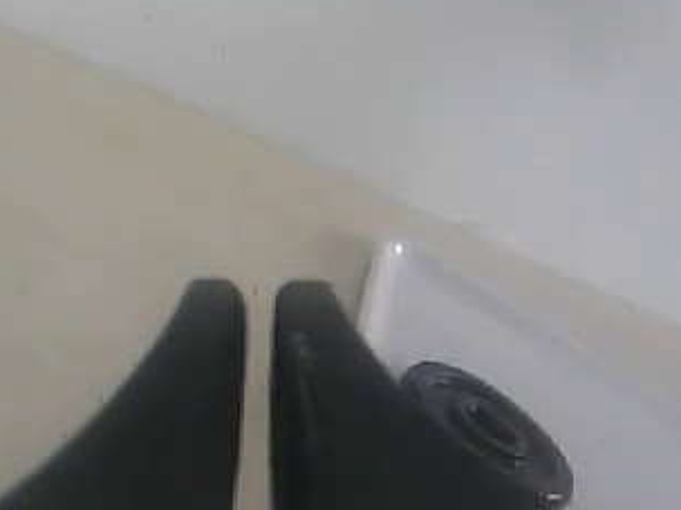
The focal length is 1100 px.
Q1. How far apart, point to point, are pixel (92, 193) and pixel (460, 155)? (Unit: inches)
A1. Roughly 11.1 inches.

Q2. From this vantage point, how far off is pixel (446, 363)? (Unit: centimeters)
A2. Roughly 62.5 centimeters.

